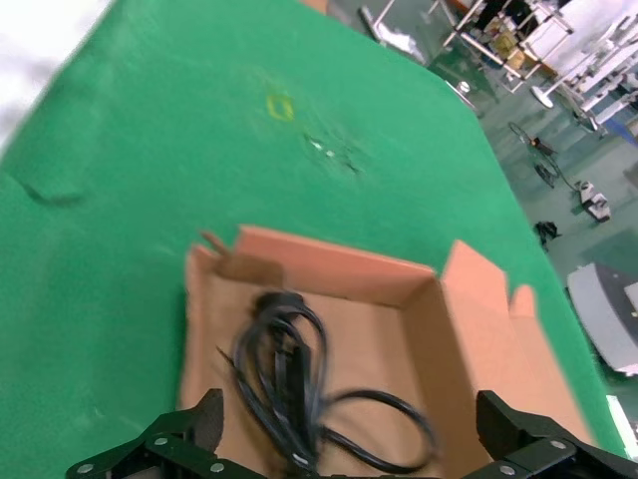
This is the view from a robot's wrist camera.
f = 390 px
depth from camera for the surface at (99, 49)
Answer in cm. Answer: 31.3 centimetres.
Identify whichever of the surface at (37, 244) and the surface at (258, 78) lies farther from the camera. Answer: The surface at (258, 78).
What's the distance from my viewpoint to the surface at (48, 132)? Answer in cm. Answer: 25.6 centimetres.
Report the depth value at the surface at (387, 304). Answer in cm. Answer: 35.9 centimetres.
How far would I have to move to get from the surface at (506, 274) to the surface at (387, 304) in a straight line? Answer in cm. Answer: 23.1 centimetres.
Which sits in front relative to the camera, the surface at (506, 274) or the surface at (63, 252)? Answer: The surface at (63, 252).
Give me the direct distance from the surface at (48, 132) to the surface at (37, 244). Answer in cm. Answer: 8.0 centimetres.
